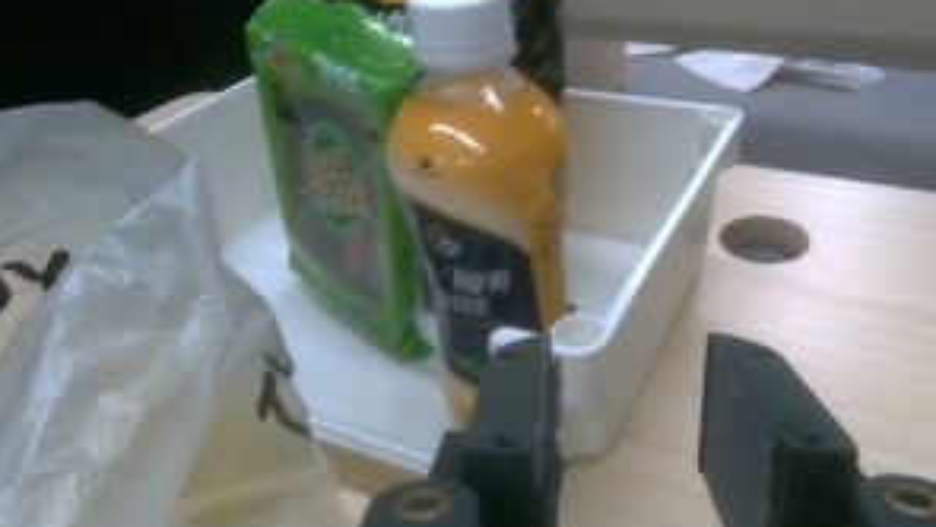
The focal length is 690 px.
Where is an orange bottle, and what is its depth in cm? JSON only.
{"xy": [477, 147], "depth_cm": 20.6}
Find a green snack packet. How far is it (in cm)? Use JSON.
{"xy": [331, 58], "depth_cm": 27.4}
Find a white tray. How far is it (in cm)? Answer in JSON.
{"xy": [655, 147], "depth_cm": 35.9}
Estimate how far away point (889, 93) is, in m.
2.036
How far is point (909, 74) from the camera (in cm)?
212.7
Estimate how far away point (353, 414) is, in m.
0.308
